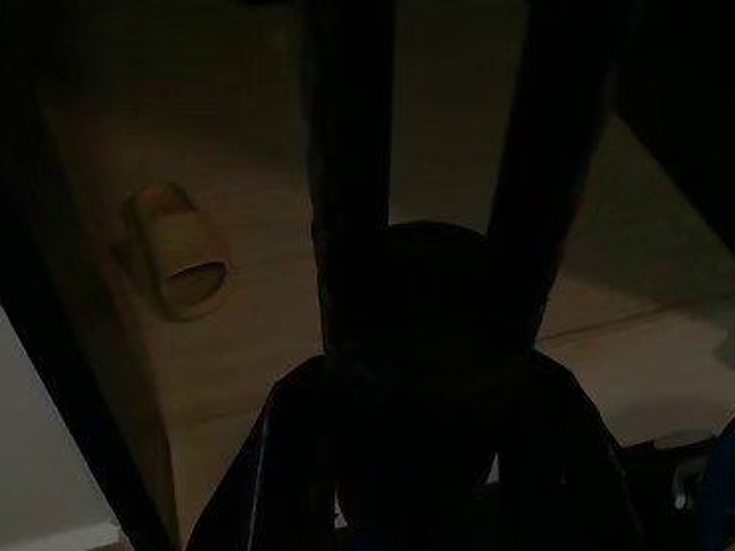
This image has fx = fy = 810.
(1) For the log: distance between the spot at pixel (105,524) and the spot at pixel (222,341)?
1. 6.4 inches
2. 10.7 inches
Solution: 2.
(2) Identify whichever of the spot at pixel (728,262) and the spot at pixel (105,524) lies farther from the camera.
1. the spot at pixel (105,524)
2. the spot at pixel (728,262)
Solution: 2.
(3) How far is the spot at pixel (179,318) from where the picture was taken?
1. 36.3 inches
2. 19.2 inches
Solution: 1.
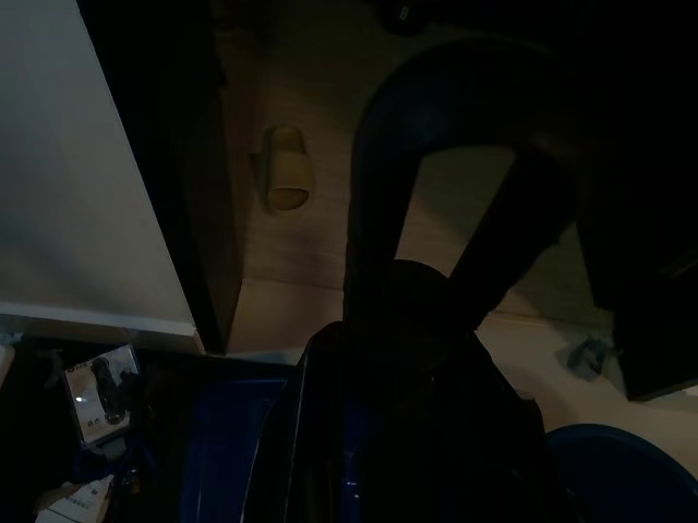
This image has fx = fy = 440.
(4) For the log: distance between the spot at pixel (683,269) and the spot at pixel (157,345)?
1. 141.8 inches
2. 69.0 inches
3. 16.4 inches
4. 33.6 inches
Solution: 4.
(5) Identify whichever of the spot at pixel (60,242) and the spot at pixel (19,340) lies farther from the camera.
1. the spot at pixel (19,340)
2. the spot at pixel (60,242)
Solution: 1.
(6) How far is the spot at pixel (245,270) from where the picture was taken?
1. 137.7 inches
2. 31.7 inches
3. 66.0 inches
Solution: 2.
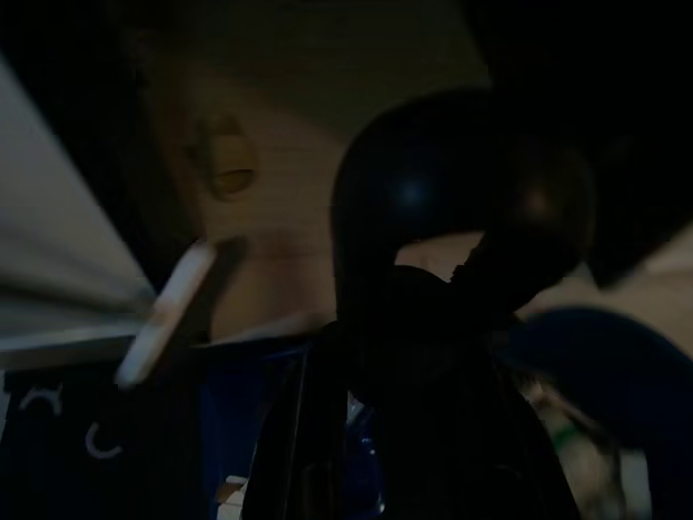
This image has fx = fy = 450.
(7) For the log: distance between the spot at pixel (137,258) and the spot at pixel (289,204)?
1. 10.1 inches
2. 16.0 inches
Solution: 2.
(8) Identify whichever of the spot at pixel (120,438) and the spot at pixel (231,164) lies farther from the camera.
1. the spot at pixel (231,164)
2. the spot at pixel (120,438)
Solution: 1.
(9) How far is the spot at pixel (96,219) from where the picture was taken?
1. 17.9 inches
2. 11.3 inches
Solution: 1.
